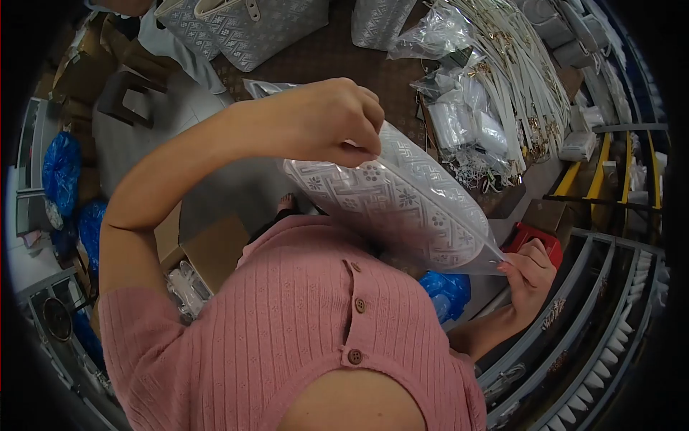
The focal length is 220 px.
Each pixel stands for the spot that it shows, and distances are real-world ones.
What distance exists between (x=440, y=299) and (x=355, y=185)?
133.4 centimetres

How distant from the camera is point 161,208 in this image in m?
0.17

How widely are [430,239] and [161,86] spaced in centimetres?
193.9

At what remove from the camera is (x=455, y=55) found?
0.44 meters

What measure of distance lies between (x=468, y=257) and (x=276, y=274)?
0.737ft

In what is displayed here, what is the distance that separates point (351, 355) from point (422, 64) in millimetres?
718

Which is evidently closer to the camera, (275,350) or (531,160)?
(275,350)

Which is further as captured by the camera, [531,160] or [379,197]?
[531,160]

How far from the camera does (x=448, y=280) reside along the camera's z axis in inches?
44.28

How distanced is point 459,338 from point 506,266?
0.588ft

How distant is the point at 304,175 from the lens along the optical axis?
0.781 feet

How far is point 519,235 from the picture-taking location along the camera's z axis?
1376mm

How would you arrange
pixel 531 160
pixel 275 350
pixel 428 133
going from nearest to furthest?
pixel 275 350 → pixel 428 133 → pixel 531 160

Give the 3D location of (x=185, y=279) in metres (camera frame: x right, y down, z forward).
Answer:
(-0.824, 0.328, 0.897)

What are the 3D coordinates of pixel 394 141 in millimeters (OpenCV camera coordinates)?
(56, -83, 230)

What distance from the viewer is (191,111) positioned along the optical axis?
108.1 centimetres

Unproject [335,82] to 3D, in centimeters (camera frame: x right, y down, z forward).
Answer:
(-0.6, -9.4, 13.4)

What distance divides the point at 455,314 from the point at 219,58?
1826 mm

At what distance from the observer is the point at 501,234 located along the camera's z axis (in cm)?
147.9

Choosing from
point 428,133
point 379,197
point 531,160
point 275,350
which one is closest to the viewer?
point 275,350

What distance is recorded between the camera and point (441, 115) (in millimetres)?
525

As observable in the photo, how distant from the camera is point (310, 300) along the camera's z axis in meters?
0.16
